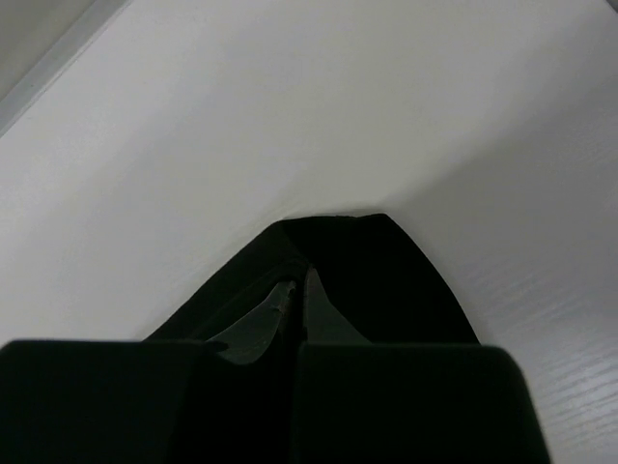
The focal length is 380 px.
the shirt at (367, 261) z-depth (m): 0.19
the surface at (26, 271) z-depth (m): 0.26
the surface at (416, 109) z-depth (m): 0.19
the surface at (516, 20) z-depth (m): 0.17
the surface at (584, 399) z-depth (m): 0.17
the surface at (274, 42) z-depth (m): 0.21
